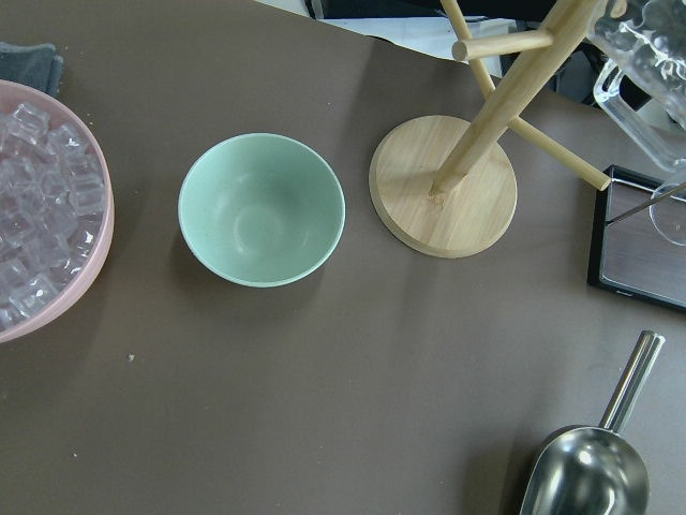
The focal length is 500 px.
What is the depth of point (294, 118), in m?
0.49
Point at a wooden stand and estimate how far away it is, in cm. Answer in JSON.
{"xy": [442, 176], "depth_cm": 46.1}
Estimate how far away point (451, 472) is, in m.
0.42
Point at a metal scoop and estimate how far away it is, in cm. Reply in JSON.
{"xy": [590, 472], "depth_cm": 41.3}
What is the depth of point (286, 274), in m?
0.41
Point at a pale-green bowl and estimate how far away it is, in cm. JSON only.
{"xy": [263, 203], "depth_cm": 45.3}
